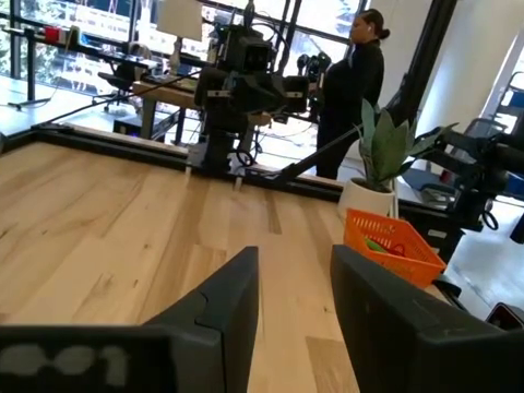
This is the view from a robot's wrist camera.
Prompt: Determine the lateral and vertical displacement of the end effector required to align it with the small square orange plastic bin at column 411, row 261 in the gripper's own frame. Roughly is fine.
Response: It's 18 centimeters to the right and 18 centimeters down in the gripper's frame.

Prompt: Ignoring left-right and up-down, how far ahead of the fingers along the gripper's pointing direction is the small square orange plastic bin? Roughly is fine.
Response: That'd be 31 centimeters.

